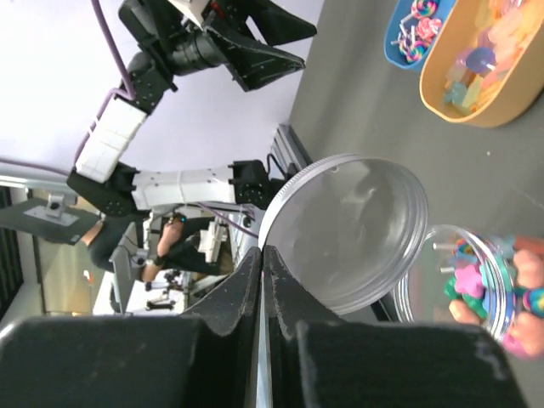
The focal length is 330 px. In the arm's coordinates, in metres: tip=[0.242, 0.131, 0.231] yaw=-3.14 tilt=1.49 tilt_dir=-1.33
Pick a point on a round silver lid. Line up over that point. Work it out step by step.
Round silver lid: pixel (344, 224)
Going straight down, the gripper lands at: (410, 267)
Offset right in the image: about 0.003 m
Offset up in the image: about 0.018 m
Image right, in the arm's axes = (cos(yaw), sin(yaw)) = (cos(-3.14), sin(-3.14)) = (-1.000, -0.002)
Image up, in the arm's axes = (-sin(yaw), cos(yaw)) = (0.002, -1.000)
Move = offset right * image right + offset up * image up = 0.003 * (-1.000, -0.002) + 0.018 * (0.002, -1.000) = (-0.003, -0.018) m
Goal = tip + move = (0.242, 0.131) + (-0.003, -0.018) = (0.239, 0.113) m
Distance to move = sqrt((-0.003)^2 + (-0.018)^2) = 0.018 m
Lined up to begin with (within 0.02 m)? 0.018 < 0.02, so yes
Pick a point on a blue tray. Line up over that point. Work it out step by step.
Blue tray: pixel (393, 55)
Going straight down, the gripper lands at: (410, 267)
Offset right in the image: about -0.078 m
Offset up in the image: about 0.288 m
Image right, in the arm's axes = (cos(yaw), sin(yaw)) = (cos(-3.14), sin(-3.14)) = (-1.000, -0.002)
Image up, in the arm's axes = (-sin(yaw), cos(yaw)) = (0.002, -1.000)
Move = offset right * image right + offset up * image up = -0.078 * (-1.000, -0.002) + 0.288 * (0.002, -1.000) = (0.079, -0.288) m
Goal = tip + move = (0.242, 0.131) + (0.079, -0.288) = (0.321, -0.157) m
Distance to move = sqrt(0.079^2 + (-0.288)^2) = 0.299 m
Lined up to begin with (within 0.02 m)? 0.299 >= 0.02, so no
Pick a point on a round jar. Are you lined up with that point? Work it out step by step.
Round jar: pixel (452, 248)
Going straight down, the gripper lands at: (410, 267)
Offset right in the image: about -0.046 m, ignoring height (the point only appears right of the landing spot because of the viewpoint)
Offset up in the image: about 0.034 m
Image right, in the arm's axes = (cos(yaw), sin(yaw)) = (cos(-3.14), sin(-3.14)) = (-1.000, -0.002)
Image up, in the arm's axes = (-sin(yaw), cos(yaw)) = (0.002, -1.000)
Move = offset right * image right + offset up * image up = -0.046 * (-1.000, -0.002) + 0.034 * (0.002, -1.000) = (0.046, -0.034) m
Goal = tip + move = (0.242, 0.131) + (0.046, -0.034) = (0.288, 0.097) m
Distance to move = sqrt(0.046^2 + (-0.034)^2) = 0.057 m
Lined up (within 0.02 m)? 0.057 >= 0.02, so no
